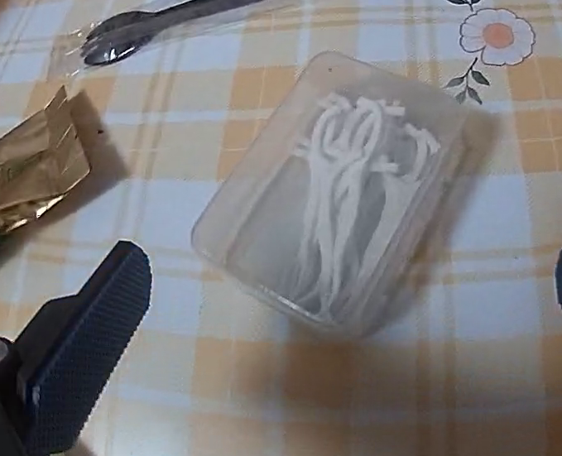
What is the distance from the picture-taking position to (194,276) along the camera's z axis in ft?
0.55

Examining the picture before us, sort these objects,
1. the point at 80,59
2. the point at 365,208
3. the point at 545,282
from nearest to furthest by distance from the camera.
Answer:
the point at 545,282 → the point at 365,208 → the point at 80,59

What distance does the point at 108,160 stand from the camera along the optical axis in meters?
0.19

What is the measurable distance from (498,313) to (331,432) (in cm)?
6.0

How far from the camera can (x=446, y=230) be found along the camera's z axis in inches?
6.10

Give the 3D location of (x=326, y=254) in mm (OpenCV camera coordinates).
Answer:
(14, 8, 161)

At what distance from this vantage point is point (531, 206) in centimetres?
15.0

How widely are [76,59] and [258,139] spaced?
10.7 cm

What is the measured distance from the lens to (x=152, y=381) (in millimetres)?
159

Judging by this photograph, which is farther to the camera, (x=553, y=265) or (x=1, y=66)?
(x=1, y=66)

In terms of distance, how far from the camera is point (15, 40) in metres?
0.24

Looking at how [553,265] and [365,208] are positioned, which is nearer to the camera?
[553,265]

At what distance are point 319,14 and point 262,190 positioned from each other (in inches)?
3.21

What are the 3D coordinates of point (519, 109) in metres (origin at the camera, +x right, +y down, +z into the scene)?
(0.084, -0.039, 0.162)

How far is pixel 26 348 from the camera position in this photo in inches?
3.16

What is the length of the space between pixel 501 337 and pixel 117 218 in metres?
0.14

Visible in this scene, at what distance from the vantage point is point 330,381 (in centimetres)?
14.7

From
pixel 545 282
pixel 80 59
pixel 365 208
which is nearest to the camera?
pixel 545 282

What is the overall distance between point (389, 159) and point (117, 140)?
10.7 centimetres

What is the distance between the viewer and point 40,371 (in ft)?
0.25

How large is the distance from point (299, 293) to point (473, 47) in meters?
0.11

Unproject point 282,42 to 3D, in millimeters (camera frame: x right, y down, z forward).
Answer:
(0, -74, 196)

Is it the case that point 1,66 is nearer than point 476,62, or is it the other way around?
point 476,62
